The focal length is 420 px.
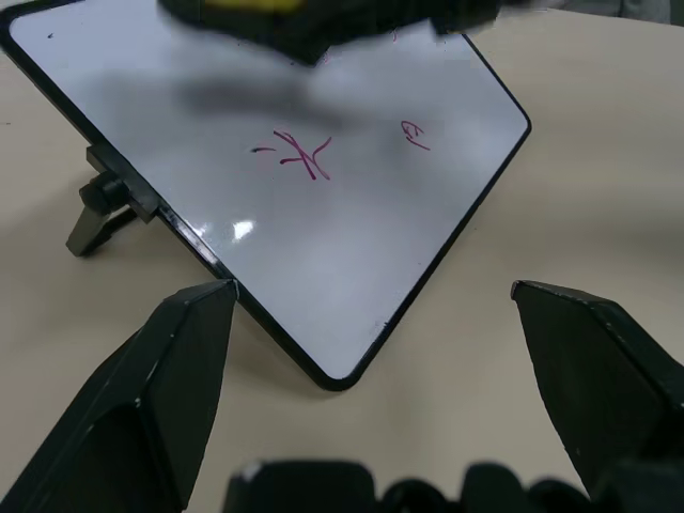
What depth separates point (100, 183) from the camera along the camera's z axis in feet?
0.491

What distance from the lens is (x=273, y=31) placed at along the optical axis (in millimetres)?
144

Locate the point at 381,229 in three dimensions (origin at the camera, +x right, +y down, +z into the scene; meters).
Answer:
(0.020, -0.016, 0.219)

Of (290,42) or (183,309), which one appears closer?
(183,309)

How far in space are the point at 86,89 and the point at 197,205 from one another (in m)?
0.061

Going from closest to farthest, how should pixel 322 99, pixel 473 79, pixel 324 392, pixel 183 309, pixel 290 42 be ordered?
pixel 183 309 → pixel 290 42 → pixel 324 392 → pixel 322 99 → pixel 473 79

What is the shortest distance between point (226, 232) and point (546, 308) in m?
0.126

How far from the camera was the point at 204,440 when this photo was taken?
79 mm

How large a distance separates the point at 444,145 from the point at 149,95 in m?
0.174

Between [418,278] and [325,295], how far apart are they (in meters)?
0.057

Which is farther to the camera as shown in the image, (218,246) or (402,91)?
(402,91)

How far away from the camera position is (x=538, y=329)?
9.4 centimetres

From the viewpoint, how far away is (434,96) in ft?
0.919

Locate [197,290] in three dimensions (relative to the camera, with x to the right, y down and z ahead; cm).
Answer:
(-3.2, 0.7, 9.2)

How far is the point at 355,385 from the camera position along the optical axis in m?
0.189

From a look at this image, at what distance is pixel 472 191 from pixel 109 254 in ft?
0.731

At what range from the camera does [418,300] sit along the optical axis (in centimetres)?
22.3

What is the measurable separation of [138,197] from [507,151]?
0.832 feet

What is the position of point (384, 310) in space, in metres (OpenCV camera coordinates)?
(0.020, 0.024, 0.202)

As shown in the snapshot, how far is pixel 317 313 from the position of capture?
0.183 meters

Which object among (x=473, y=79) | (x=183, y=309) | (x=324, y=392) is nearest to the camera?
(x=183, y=309)

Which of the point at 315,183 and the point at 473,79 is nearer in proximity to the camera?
the point at 315,183

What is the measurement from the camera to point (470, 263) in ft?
0.800
